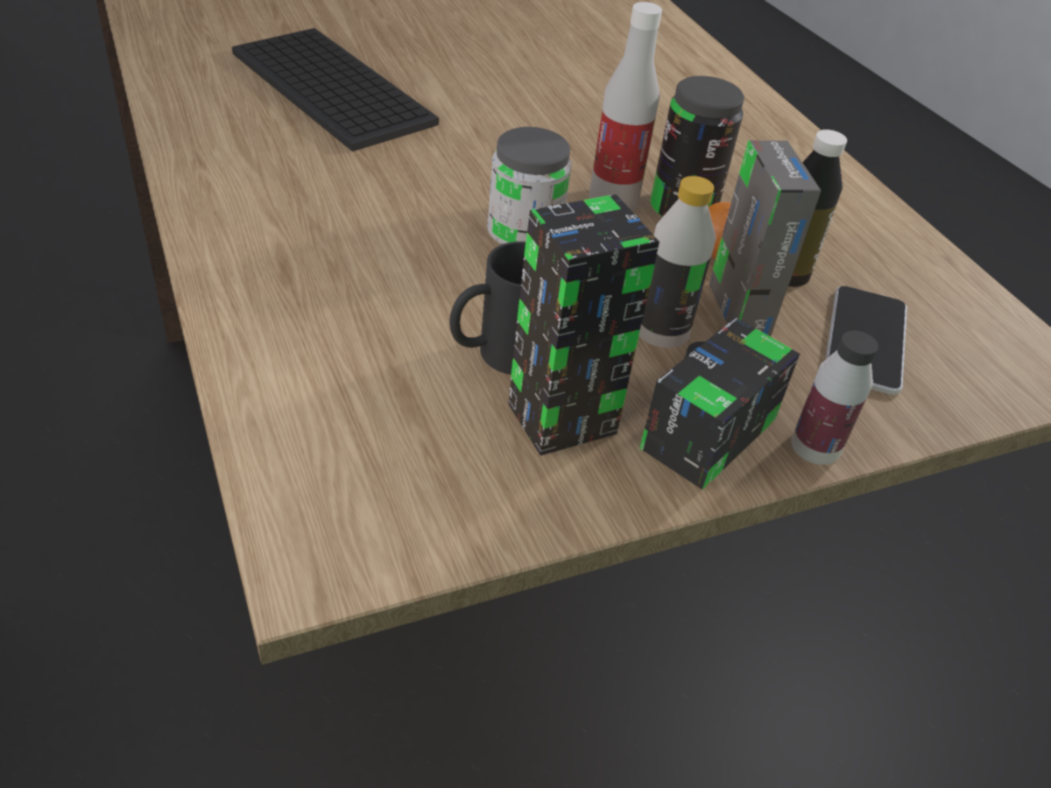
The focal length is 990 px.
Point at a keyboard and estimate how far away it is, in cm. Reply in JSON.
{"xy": [335, 88], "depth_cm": 127.8}
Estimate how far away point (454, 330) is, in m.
0.896
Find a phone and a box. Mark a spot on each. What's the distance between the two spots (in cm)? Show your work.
Phone: at (877, 323), depth ≈ 103.0 cm
Box: at (579, 320), depth ≈ 76.3 cm
Gap across the image ≈ 32.6 cm
Depth gap = 103.0 - 76.3 = 26.7 cm
Total distance = √(gap across the image² + depth gap²) = √(32.6² + 26.7²) = 42.1 cm
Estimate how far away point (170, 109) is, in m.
1.231
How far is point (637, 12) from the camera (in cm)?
100.7
